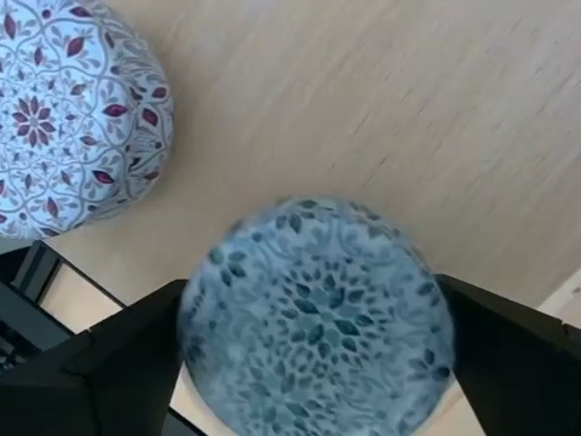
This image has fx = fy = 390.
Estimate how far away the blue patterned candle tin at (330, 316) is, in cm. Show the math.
Physical size ≈ 5.5 cm
Endpoints: (178, 316), (450, 316)
Size in pixels = 450 - 178 = 272 px
Distance = focal length · physical size / size in pixels = 390 · 5.5 / 272 = 7.9 cm
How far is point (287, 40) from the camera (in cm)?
10.7
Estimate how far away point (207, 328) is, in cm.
7.8
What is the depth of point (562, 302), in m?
0.249
